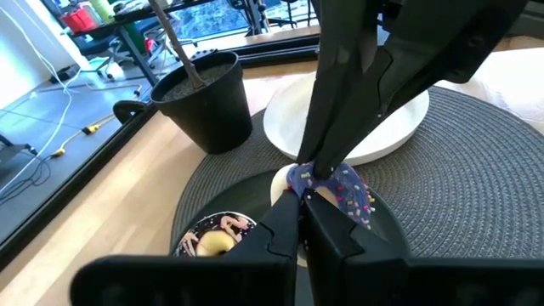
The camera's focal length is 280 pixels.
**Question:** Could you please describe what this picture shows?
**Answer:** A black gripper is reaching down to a purple-blue frosted donut with sprinkles on a dark plate, with a chocolate-frosted donut, a white dish, a woven grey mat and a black pot nearby on a light wooden table.

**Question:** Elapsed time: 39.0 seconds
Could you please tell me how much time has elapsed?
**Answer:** 39.0 seconds

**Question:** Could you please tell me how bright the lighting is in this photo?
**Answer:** The scene is brightly lit, with some very bright, washed-out areas.

**Question:** Camera-to-spot at pixel (136, 180) range? I need it in centimetres.
**Answer:** 39

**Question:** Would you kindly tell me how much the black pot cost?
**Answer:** I'm sorry, but the pot's price can't be told from the photo.

